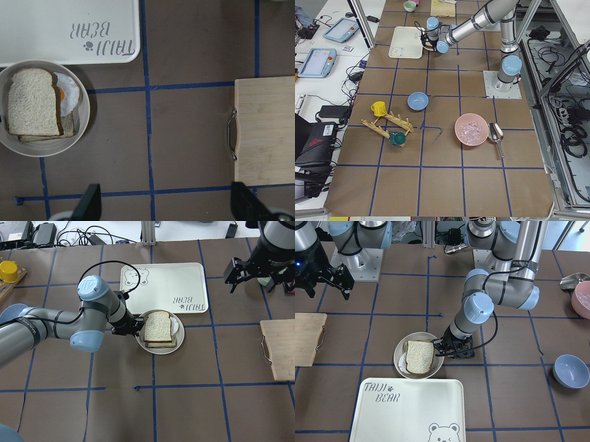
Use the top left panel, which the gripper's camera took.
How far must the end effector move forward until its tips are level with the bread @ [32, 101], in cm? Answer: The bread @ [32, 101] is 27.5 centimeters ahead.
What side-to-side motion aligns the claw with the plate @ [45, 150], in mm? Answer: Approximately 231 millimeters to the left.
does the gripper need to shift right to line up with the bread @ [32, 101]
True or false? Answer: false
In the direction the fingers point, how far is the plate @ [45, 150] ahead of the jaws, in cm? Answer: 29.0 centimeters from the fingertips.
